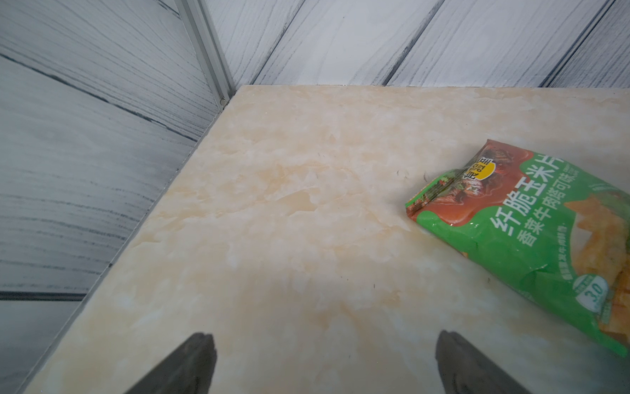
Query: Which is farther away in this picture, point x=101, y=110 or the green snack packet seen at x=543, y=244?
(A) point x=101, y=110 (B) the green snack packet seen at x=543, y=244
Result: A
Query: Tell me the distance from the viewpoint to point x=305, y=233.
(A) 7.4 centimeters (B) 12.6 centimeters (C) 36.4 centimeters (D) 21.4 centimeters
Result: D
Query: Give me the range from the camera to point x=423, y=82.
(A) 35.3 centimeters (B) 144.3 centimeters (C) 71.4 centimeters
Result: A
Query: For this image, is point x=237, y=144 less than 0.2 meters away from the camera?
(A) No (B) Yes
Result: A
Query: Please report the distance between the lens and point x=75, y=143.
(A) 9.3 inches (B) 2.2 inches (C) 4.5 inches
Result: A
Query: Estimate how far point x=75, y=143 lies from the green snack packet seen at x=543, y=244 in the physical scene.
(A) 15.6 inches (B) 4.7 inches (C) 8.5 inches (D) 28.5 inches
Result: A
